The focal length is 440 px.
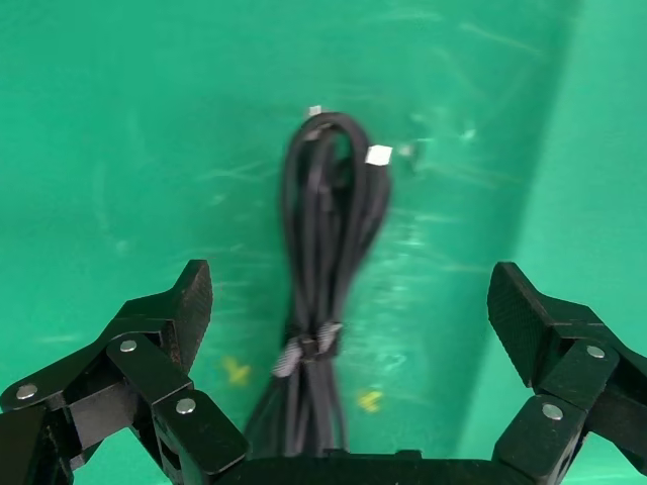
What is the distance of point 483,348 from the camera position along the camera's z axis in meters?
0.207

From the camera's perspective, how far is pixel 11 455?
0.250 feet

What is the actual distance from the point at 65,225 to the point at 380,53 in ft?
0.527

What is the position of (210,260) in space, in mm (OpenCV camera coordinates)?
(-52, 8, 202)

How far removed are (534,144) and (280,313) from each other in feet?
0.447

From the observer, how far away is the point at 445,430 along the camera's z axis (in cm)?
21.4

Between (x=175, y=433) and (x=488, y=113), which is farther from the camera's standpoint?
(x=488, y=113)

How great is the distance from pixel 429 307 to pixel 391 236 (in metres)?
0.038

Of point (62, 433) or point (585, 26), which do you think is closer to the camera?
point (62, 433)

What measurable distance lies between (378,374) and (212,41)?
167mm

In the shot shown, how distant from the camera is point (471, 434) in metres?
0.214

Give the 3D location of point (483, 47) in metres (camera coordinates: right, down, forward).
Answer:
(0.068, -0.082, 0.185)

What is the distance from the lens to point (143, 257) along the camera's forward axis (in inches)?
7.98

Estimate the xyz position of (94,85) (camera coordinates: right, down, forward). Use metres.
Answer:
(-0.099, -0.068, 0.191)

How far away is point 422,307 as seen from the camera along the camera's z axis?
20.4cm

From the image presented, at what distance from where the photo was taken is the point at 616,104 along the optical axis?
18.8 centimetres

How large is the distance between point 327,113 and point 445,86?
5.2 centimetres

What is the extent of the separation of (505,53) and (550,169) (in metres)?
0.054

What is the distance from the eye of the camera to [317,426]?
0.201m

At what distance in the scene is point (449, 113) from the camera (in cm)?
19.0

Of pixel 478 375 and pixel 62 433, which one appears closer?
pixel 62 433
